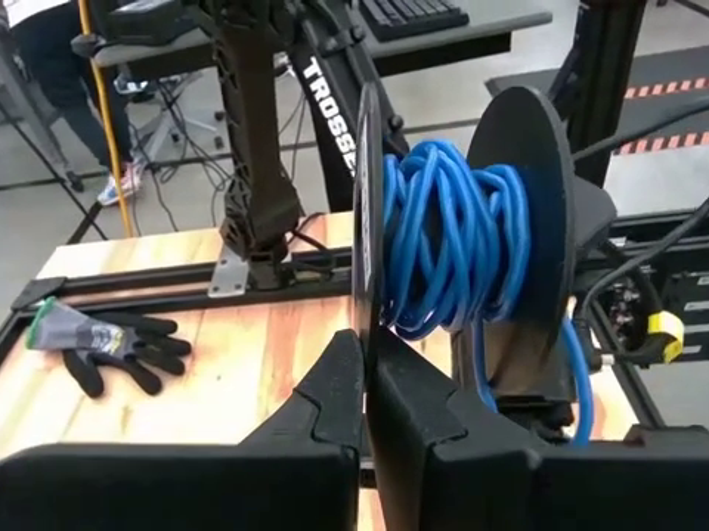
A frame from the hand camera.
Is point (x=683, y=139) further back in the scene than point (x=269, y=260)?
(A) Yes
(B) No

(A)

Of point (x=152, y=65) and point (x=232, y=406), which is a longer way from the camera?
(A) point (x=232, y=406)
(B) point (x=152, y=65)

(B)

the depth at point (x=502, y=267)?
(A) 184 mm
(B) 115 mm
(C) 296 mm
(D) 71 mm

(B)

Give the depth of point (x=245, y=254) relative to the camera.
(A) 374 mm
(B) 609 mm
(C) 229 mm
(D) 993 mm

(B)

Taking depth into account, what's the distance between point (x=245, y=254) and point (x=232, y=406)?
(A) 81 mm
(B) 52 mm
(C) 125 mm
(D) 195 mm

(D)

